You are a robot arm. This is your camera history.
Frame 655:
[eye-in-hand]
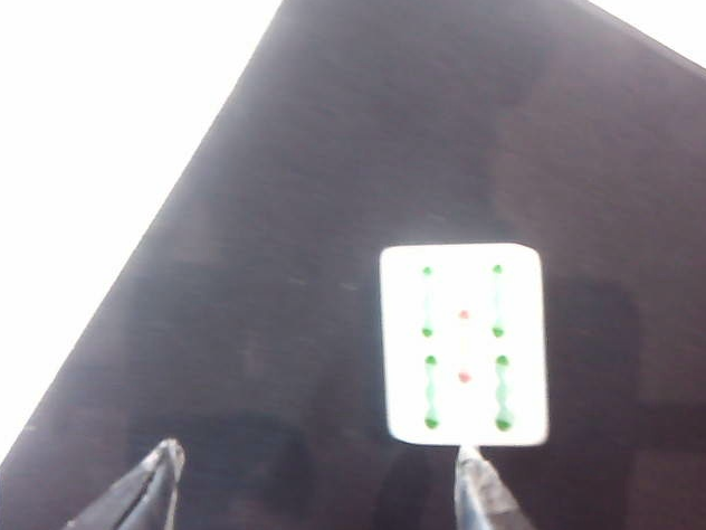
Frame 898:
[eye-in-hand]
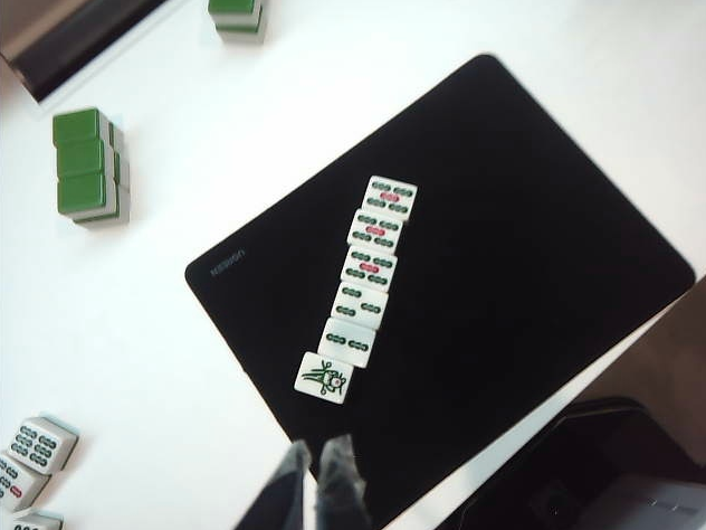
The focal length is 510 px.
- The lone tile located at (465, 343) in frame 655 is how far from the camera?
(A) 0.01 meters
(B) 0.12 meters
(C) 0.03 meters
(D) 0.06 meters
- B
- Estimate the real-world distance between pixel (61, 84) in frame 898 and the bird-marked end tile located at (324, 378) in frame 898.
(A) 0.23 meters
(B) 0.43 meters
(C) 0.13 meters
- B
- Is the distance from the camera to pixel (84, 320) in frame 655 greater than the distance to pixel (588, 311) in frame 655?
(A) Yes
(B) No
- A
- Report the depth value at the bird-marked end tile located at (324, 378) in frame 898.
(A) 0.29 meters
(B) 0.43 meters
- B
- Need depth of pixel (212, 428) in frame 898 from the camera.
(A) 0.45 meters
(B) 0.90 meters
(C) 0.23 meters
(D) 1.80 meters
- A
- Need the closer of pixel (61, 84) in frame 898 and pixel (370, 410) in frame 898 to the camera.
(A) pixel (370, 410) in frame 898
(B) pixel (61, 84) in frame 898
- A
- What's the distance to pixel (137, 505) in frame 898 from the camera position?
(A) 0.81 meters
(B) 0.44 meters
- B
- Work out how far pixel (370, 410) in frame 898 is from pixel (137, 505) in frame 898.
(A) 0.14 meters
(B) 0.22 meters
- B
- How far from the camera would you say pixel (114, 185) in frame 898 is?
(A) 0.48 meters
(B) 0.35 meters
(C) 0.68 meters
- A
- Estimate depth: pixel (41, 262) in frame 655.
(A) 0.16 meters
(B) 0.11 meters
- A
